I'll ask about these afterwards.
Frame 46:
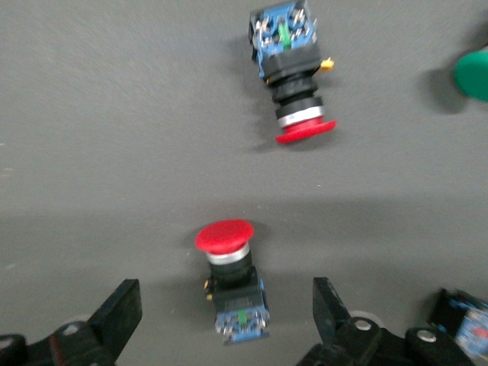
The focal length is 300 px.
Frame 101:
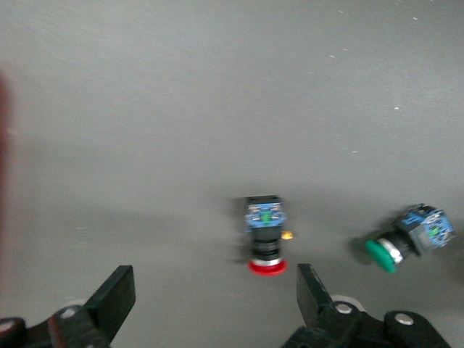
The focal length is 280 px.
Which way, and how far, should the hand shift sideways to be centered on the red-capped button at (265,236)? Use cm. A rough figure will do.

right 4

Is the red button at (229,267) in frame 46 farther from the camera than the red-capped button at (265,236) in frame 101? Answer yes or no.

No

